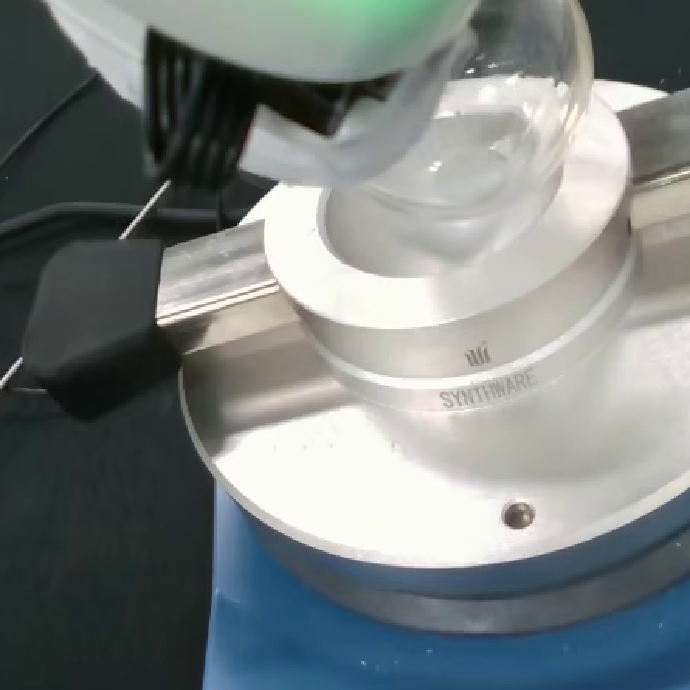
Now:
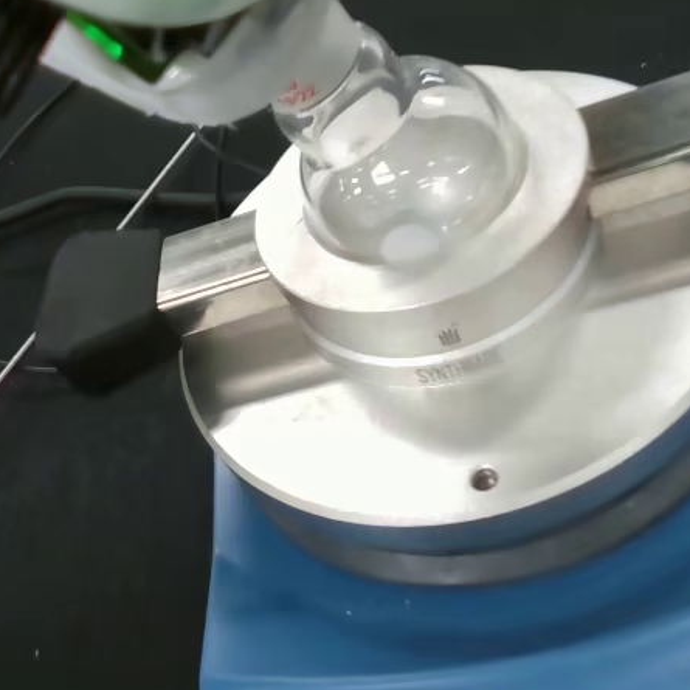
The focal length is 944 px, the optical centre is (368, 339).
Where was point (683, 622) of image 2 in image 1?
out of view
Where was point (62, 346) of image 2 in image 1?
[51, 364]
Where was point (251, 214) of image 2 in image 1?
[260, 223]
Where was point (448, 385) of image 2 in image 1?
[475, 410]
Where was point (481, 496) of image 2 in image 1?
[516, 535]
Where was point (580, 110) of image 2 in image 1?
[619, 114]
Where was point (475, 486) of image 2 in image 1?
[508, 523]
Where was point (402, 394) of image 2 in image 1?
[424, 420]
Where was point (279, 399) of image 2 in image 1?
[288, 424]
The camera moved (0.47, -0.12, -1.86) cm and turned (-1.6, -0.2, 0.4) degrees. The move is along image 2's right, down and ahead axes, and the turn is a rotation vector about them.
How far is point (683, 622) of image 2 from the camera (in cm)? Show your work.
Same point in image 1: out of view, so can't triangulate
Depth by eye ~ 19.1 cm
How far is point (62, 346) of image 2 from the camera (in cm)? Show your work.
Same point in image 1: (51, 364)
Lens distortion: small
Corrected for the turn = (51, 364) rotated by (1.6, 0.2, -0.4) degrees = (55, 340)
Shift in x = 55 - 62 = -7 px, too small to triangulate
Depth by eye ~ 22.0 cm
